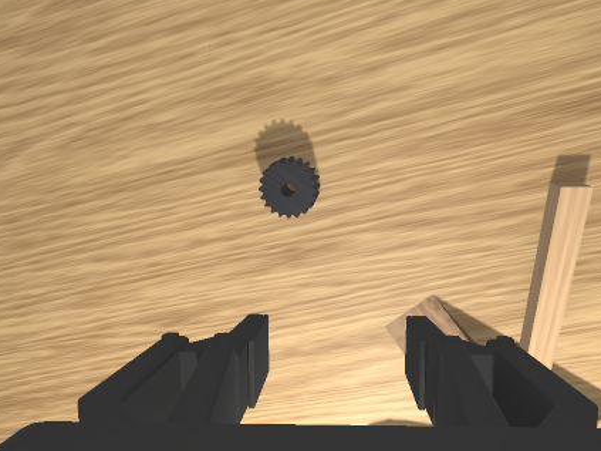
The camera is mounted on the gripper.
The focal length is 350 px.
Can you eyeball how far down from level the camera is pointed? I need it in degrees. 68°
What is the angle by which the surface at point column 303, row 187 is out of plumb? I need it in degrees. 89°
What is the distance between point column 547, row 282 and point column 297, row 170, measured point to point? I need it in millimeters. 181 mm
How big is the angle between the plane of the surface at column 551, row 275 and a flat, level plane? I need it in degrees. 1°
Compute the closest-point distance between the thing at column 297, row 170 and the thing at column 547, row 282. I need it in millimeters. 149 mm
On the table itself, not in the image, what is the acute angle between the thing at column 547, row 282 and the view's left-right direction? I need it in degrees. 87°
